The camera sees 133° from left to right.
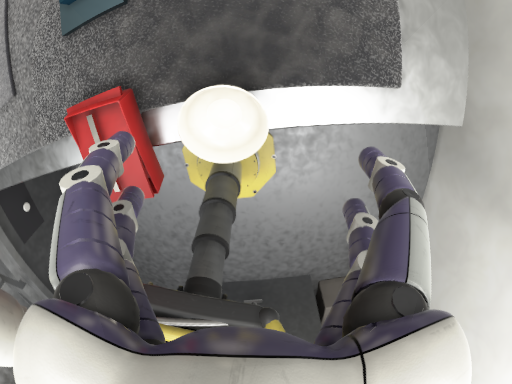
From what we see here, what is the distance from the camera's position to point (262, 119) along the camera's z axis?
354 mm

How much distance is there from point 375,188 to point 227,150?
30.9 cm

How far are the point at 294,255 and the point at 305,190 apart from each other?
0.665 meters

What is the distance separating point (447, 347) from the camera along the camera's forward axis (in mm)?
27

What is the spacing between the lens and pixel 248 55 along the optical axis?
0.317m

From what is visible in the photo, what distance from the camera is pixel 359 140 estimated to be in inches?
51.93

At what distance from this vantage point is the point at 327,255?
1.881 meters

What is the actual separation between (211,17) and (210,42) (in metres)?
0.046

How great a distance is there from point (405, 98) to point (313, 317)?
1.754 meters

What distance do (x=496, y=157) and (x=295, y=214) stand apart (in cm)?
148.2

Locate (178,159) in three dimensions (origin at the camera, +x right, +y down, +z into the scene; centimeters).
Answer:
(-50.6, -21.2, 137.4)

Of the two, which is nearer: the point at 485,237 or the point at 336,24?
the point at 336,24

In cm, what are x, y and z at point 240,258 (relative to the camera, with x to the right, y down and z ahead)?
(-13.5, 58.1, 186.9)

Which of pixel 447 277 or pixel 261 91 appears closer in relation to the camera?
pixel 261 91

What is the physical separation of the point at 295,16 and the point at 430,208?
6.247 feet

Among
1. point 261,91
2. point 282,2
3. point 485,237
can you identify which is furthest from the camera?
point 485,237

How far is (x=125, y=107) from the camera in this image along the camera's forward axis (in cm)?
30.5

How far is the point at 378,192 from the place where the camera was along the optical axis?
0.132m

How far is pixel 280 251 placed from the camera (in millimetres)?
1830

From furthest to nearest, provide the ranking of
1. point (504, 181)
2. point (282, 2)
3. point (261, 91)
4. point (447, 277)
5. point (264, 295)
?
1. point (264, 295)
2. point (447, 277)
3. point (504, 181)
4. point (261, 91)
5. point (282, 2)

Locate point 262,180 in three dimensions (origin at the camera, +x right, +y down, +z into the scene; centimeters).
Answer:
(4.2, -7.4, 141.6)

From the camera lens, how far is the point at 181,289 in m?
0.522

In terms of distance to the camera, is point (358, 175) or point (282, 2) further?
point (358, 175)
